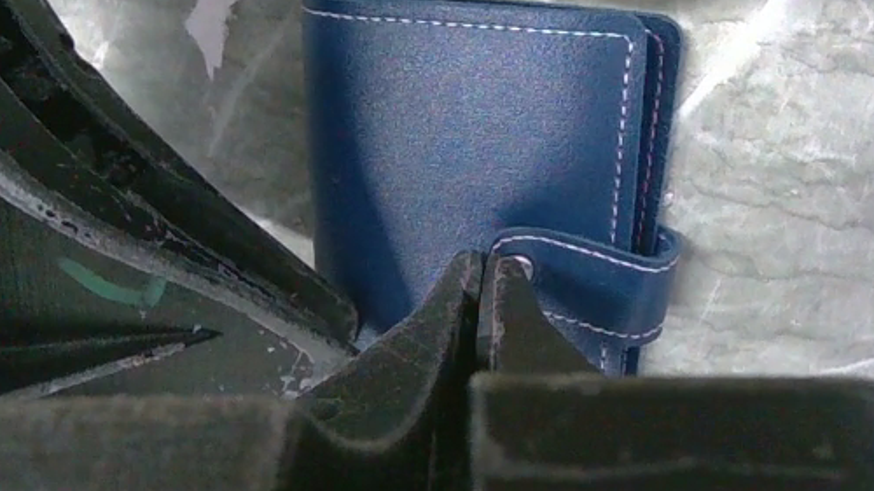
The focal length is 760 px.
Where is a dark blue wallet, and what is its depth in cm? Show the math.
Location: (492, 103)
Edges: (311, 166), (661, 196)
Apparent span = sqrt((661 - 311)^2 + (196 - 166)^2) = 351 px
Real span ≈ 7.8 cm
Depth = focal length * real span / apparent span = 760 * 7.8 / 351 = 16.9 cm
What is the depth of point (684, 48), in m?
0.151
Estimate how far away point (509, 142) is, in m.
0.157
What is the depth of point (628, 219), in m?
0.155
